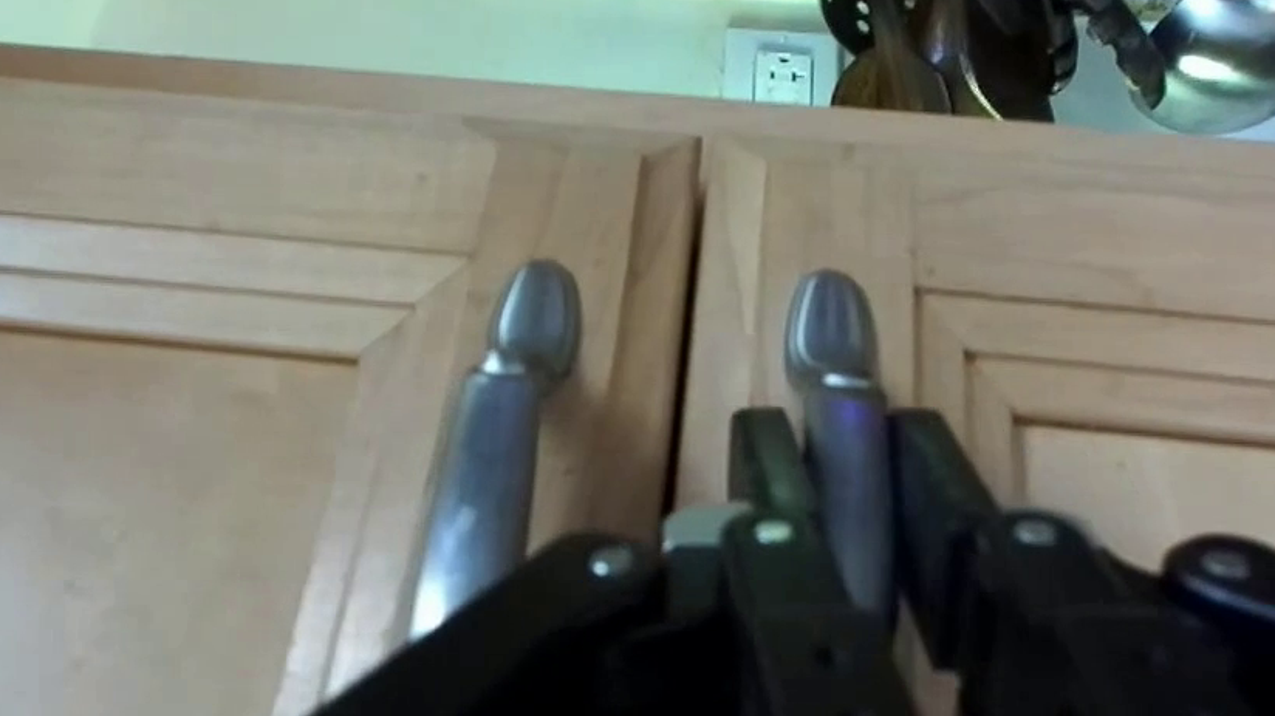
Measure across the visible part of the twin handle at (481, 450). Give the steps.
Physical size ≈ 1.4 cm
Edge pixels: (443, 440), (534, 464)
Apparent size = √((534 − 443)² + (464 − 440)²) = 94 px
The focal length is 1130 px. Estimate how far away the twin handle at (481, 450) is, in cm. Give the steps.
Depth = focal length × physical size ÷ apparent size = 1130 × 1.4 ÷ 94 = 16.8 cm
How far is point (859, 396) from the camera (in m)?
0.172
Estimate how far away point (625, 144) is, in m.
0.222
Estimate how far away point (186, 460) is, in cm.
20.1
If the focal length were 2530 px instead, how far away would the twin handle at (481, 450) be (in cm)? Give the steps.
Depth = focal length × physical size ÷ apparent size = 2530 × 1.4 ÷ 94 = 37.7 cm
